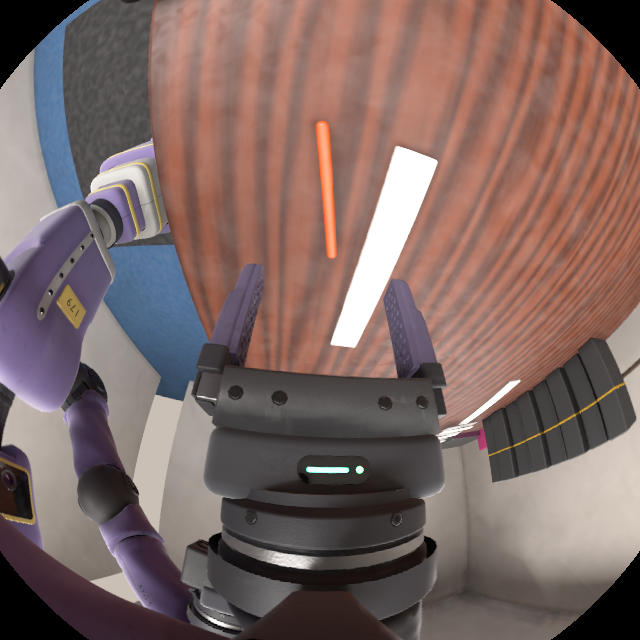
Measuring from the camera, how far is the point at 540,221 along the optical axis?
22.0 centimetres

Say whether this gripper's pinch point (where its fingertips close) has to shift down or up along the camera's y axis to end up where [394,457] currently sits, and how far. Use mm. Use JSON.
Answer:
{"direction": "down", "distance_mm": 59}

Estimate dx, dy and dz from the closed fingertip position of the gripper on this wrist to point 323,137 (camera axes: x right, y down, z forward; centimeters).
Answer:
(0.0, -15.4, 5.3)

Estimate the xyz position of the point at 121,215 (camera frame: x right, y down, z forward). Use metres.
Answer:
(-0.429, -0.226, 0.352)

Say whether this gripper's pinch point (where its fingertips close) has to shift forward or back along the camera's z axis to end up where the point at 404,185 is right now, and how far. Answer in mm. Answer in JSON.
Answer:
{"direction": "forward", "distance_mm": 90}

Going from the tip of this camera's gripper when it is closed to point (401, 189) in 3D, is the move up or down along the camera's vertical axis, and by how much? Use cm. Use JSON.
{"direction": "up", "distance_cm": 12.2}

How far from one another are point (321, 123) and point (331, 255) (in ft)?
0.524

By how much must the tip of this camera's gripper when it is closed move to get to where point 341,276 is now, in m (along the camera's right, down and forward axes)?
(0.027, -0.041, 0.204)

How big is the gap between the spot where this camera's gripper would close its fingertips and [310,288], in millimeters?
226

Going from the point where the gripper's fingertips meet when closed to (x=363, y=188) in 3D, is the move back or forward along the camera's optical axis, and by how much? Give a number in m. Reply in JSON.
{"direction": "forward", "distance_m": 0.105}

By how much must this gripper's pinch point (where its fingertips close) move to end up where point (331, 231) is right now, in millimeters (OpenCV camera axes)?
(10, -83, 137)

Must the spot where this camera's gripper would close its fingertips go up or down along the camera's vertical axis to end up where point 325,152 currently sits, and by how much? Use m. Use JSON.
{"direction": "up", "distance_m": 0.144}

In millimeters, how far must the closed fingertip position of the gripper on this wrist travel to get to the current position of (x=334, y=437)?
87

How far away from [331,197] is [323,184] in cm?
1.7

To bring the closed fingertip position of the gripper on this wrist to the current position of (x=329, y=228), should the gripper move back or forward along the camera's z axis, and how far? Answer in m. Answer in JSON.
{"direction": "forward", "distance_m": 0.133}

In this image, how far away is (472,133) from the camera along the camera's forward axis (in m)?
0.162

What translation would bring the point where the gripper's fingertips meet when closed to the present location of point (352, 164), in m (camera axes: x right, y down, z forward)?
(0.031, -0.143, 0.084)

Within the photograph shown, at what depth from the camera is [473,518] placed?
5.281 feet

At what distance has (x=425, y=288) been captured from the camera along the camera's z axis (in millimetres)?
341
